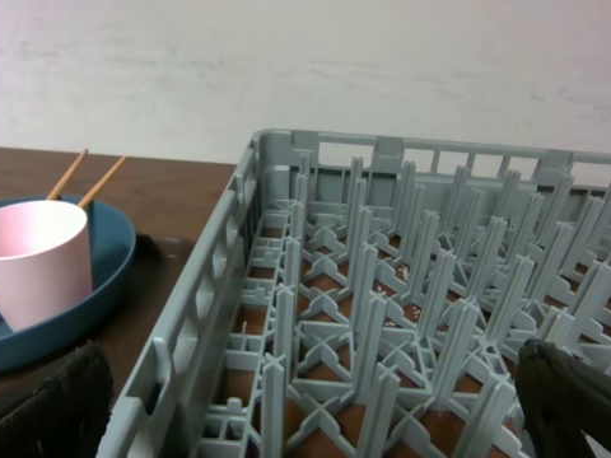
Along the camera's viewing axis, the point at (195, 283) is 23 centimeters out.
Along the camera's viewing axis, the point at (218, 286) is 28 centimeters out.
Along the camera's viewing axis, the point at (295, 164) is 47 centimeters out.
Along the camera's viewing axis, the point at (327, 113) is 57 centimeters out.
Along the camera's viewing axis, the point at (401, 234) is 46 centimeters out.
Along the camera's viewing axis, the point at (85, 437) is 9 centimeters out.
